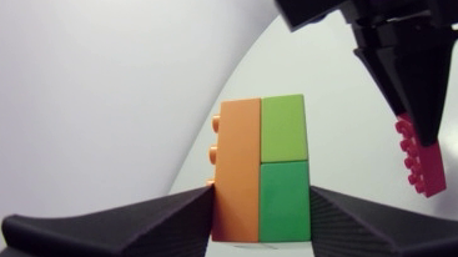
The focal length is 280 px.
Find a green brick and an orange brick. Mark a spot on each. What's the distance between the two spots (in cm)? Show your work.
Green brick: at (283, 130), depth: about 11.2 cm
Orange brick: at (236, 125), depth: about 11.6 cm
Difference in the image plane: about 1.9 cm
Depth difference = 11.6 - 11.2 = 0.4 cm
Straight-line distance = sqrt(difference in the image plane^2 + depth difference^2) = sqrt(1.9^2 + 0.4^2) = 1.9 cm
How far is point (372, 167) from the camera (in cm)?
29.5
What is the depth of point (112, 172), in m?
0.618
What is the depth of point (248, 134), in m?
0.114
